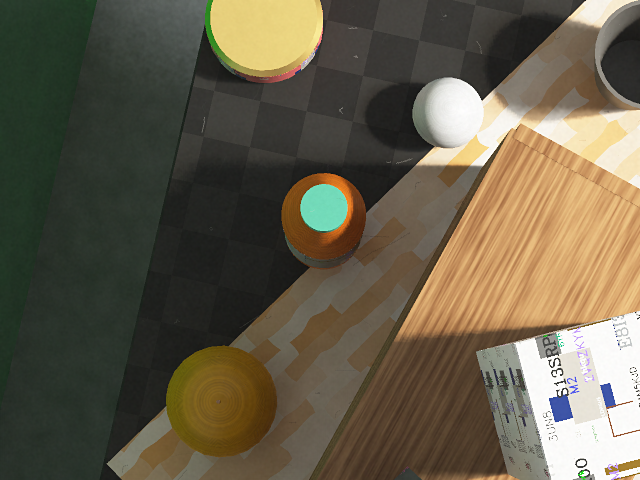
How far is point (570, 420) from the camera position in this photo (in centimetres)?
86.7

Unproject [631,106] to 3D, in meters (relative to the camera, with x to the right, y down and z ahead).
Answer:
(0.216, -0.093, 1.236)

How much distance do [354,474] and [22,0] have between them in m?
0.741

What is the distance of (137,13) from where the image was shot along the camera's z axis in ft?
6.724

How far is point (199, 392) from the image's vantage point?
4.008 feet

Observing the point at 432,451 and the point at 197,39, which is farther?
the point at 197,39

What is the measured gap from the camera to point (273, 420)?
125.2cm

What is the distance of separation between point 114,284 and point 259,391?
2.686 feet

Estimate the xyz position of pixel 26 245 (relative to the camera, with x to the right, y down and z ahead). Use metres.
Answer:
(-0.321, 0.006, 1.949)

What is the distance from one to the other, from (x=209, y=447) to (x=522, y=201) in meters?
0.296

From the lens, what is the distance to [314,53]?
1300mm

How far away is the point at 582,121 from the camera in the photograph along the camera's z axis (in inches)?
51.49

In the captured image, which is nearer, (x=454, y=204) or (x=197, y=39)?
(x=454, y=204)

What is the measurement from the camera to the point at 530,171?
109.3 cm

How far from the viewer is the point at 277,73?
1279mm

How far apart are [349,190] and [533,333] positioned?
0.167m

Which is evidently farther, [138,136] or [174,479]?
[138,136]

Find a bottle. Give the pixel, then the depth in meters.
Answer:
[323,220], 1.131 meters
